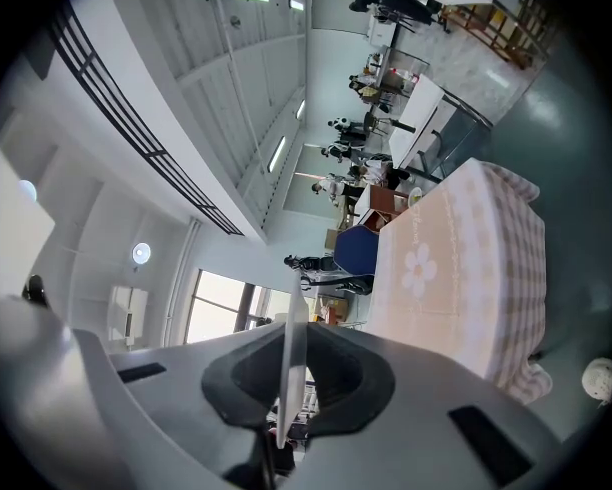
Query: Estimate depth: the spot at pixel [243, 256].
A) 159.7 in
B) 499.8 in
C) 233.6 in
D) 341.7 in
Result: A)
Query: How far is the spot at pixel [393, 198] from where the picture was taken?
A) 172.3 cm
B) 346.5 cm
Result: A)
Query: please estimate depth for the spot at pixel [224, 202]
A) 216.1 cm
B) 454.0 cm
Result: A)
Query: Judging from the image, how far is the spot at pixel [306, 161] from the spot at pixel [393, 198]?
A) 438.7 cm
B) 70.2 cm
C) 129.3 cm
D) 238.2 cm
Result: A)
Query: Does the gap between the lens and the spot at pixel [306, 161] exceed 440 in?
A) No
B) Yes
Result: A)
